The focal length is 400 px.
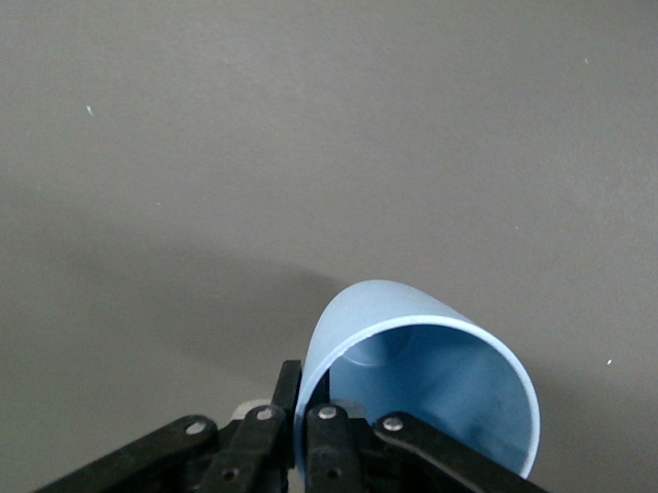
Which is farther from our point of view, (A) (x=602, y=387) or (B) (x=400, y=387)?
(A) (x=602, y=387)

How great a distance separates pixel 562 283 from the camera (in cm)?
27.6

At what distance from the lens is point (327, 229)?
29.4 cm

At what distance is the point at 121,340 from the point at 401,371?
0.234 m

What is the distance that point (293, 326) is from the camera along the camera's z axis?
0.303m

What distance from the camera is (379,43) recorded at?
0.914 ft

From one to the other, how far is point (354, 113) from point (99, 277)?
24.0cm

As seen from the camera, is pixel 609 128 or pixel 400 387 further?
pixel 609 128

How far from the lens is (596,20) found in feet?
0.852

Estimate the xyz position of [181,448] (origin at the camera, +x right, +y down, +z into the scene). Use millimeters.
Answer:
(-39, 51, 103)

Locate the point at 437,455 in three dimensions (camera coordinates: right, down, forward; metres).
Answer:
(0.026, 0.050, 0.097)

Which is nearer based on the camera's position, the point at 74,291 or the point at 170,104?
the point at 170,104

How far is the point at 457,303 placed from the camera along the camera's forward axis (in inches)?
11.27

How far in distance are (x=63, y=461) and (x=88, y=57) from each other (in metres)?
0.336

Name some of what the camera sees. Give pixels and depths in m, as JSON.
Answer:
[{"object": "cup", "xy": [412, 340], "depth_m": 0.233}]

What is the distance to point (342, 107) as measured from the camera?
0.286 meters

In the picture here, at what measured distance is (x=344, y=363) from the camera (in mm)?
232

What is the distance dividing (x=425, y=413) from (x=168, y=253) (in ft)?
0.746
